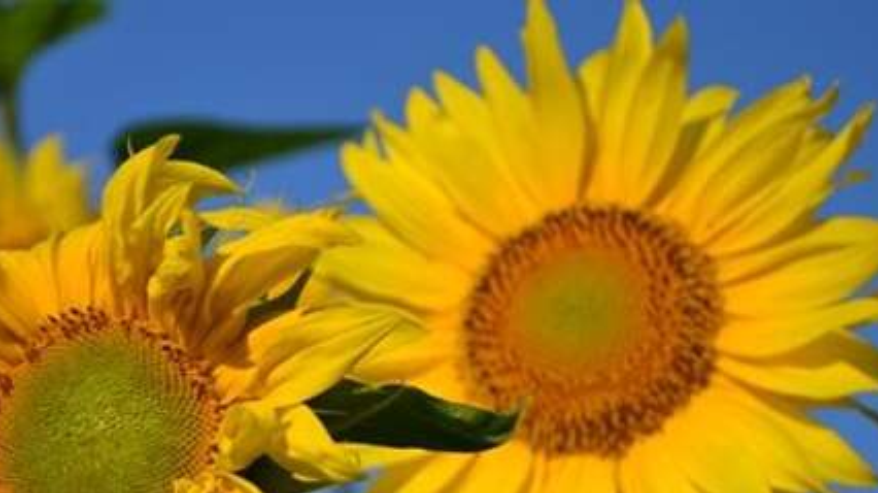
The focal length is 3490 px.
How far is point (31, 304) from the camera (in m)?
1.052
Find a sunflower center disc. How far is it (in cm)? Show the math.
Pixel: (594, 329)
Endpoints: (483, 395), (705, 256)
Apparent size = sqrt((705 - 483)^2 + (395 - 256)^2) = 262 px
Physical size: about 9.9 cm
Distance = focal length * physical size / apparent size = 3490 * 9.9 / 262 = 131.9 cm
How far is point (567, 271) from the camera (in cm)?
132.1
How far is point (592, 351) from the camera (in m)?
1.316
